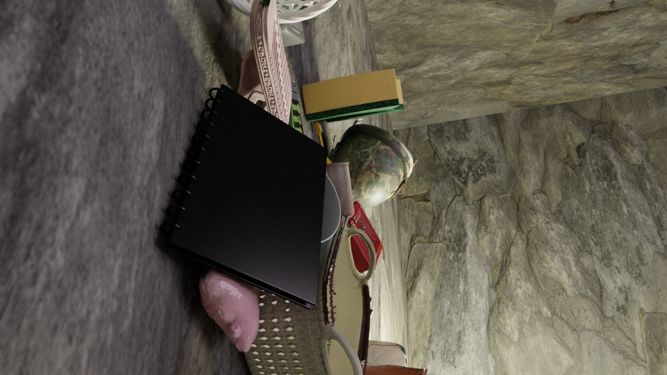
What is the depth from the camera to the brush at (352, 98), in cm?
108.1
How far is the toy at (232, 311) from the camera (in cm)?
48.8
